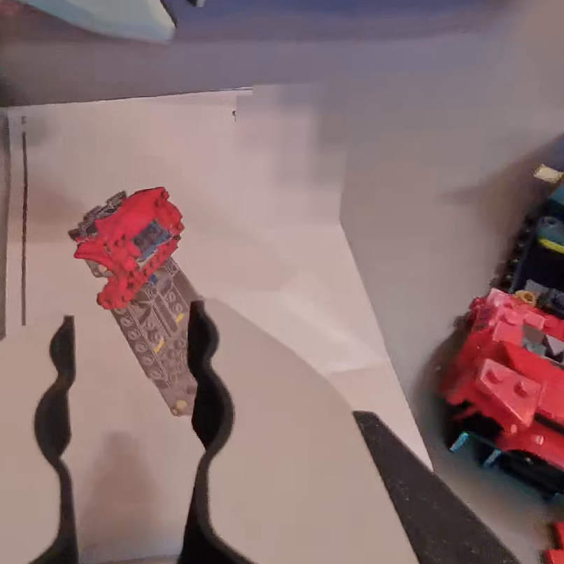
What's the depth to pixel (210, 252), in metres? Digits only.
0.214
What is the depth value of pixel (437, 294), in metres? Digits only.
0.231
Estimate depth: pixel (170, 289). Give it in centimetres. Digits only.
19.9
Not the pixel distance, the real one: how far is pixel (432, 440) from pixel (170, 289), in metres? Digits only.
0.101
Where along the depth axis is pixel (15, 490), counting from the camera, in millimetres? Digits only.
69
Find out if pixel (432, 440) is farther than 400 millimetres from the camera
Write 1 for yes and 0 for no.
0
